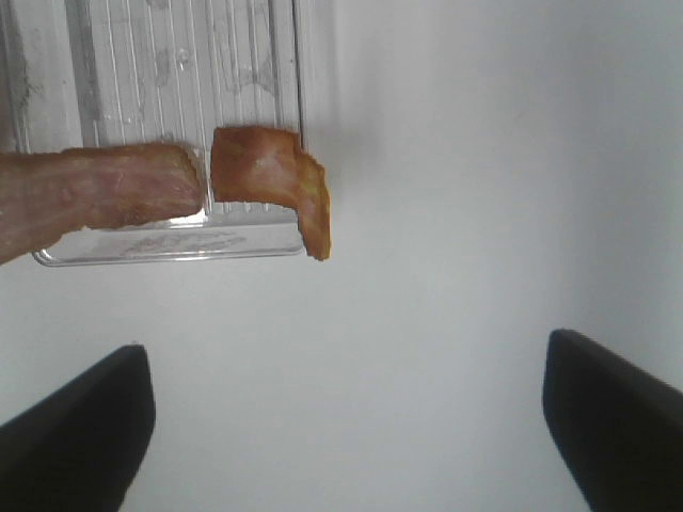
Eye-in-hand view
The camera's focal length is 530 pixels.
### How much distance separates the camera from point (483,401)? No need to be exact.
~316 mm

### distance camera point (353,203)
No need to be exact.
~295 mm

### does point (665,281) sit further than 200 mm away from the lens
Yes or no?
Yes

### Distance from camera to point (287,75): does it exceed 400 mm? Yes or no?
No

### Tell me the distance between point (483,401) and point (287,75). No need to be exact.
~217 mm

